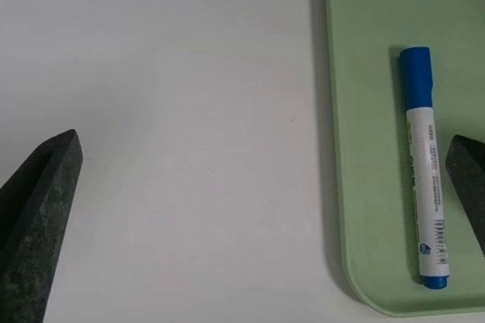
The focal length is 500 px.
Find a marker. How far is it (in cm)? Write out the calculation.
Position in the image: (413, 59)
Endpoints: (413, 47), (436, 289)
Size in pixels = √((436 - 413)² + (289 - 47)²) = 243 px
Actual size ≈ 14.4 cm
Distance = focal length · actual size / size in pixels = 500 · 14.4 / 243 = 29.6 cm
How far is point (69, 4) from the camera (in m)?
0.286
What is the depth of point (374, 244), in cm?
29.2
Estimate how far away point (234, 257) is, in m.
0.280
